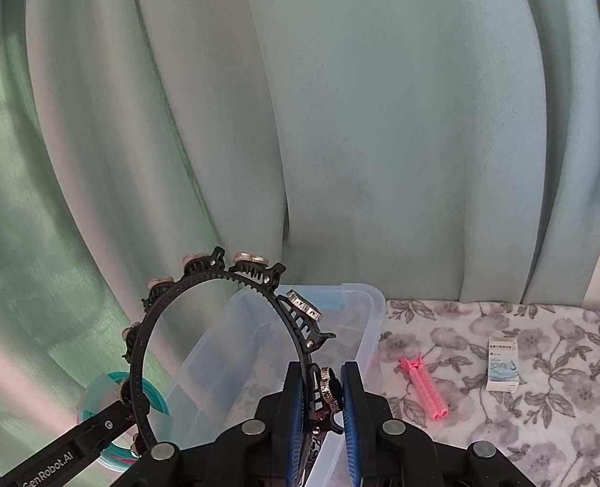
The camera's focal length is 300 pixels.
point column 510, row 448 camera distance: 8.5 inches
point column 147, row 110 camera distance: 12.6 inches
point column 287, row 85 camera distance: 11.9 inches
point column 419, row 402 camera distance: 12.8 inches
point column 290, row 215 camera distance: 17.5 inches
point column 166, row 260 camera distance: 15.2 inches
